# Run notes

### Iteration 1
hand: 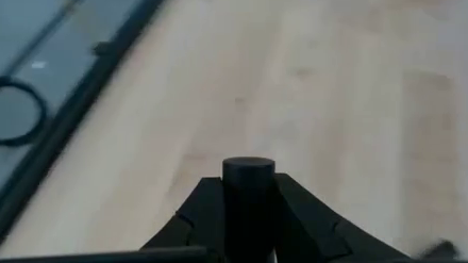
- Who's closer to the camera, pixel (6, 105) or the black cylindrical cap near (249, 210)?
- the black cylindrical cap near (249, 210)
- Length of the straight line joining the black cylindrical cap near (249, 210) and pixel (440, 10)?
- 44.4 cm
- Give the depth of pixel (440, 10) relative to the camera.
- 42.2 cm

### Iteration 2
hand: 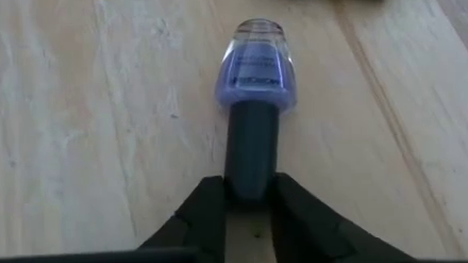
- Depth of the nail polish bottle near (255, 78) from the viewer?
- 10.7 cm
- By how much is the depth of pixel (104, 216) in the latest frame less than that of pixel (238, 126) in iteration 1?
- 23.6 cm

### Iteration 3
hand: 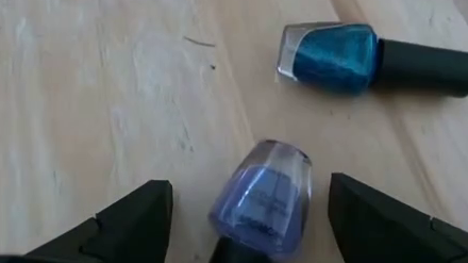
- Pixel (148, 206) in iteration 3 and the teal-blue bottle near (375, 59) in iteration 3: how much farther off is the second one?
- 3.0 cm
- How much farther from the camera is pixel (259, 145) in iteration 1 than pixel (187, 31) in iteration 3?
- 19.9 cm
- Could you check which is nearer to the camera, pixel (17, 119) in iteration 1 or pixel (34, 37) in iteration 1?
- pixel (17, 119) in iteration 1
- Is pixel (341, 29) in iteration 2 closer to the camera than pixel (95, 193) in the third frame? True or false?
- false
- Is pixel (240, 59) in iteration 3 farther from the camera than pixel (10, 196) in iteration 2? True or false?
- true
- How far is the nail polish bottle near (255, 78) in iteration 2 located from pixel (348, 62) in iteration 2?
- 3.8 cm
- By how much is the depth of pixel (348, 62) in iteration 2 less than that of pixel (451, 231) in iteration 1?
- 14.9 cm
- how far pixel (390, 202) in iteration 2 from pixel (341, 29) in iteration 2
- 6.3 cm
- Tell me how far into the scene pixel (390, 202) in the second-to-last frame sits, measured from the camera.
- 10.8 cm
